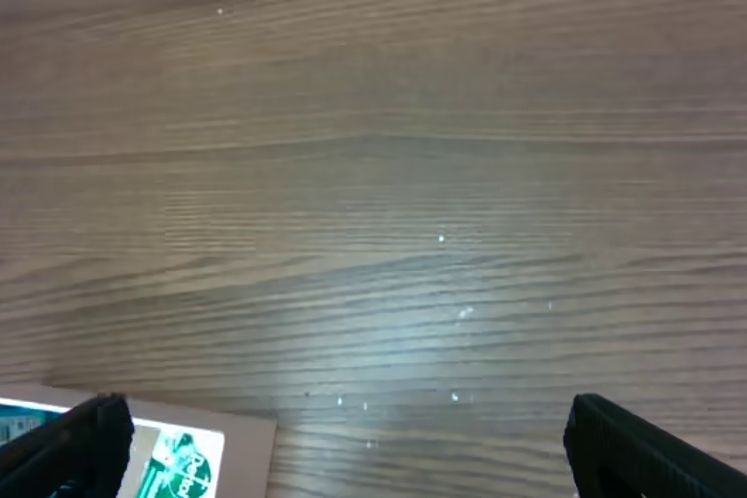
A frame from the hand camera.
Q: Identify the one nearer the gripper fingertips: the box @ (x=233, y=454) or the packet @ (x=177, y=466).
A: the box
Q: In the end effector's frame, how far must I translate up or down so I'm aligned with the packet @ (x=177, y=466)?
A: down: 6.5 inches
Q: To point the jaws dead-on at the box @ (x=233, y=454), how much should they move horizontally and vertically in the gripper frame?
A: left: 2.1 inches / down: 4.6 inches
